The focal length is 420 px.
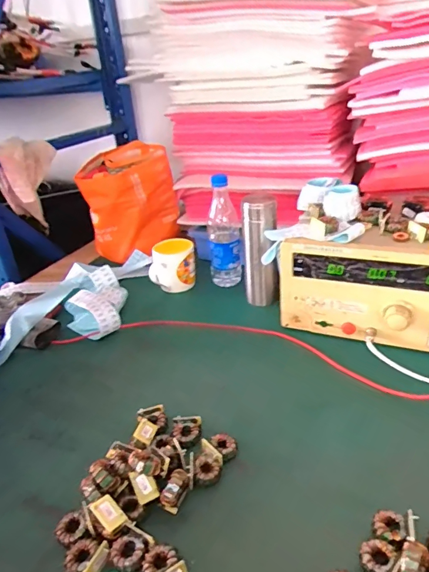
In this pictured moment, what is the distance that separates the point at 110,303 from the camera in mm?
754

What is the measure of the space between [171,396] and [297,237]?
321 millimetres

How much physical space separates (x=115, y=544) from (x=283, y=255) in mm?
444

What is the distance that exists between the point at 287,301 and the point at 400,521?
1.169 ft

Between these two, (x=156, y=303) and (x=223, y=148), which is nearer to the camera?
(x=156, y=303)

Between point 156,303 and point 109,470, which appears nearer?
point 109,470

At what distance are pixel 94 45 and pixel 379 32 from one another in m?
0.77

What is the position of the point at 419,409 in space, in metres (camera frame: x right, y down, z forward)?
(0.259, 0.156, 0.527)

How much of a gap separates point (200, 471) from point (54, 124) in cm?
95.8

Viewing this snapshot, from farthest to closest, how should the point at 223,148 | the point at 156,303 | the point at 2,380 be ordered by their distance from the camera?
1. the point at 223,148
2. the point at 156,303
3. the point at 2,380

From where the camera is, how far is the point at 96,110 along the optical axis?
4.019ft

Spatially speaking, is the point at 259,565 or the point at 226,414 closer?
the point at 259,565

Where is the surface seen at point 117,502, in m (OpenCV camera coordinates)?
(-0.106, 0.237, 0.455)

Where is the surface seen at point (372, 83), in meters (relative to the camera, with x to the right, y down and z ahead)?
(0.275, -0.354, 0.727)

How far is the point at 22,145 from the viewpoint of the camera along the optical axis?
891 millimetres

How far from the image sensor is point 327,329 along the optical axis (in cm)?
68.8

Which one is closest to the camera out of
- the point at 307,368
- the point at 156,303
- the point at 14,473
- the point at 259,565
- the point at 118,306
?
the point at 259,565

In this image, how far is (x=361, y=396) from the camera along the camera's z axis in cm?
54.4

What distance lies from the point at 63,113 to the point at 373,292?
0.92m

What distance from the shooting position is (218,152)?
101.5 centimetres

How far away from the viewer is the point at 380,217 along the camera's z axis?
66.9 cm

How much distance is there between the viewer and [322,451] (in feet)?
1.67

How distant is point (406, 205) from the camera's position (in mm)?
683
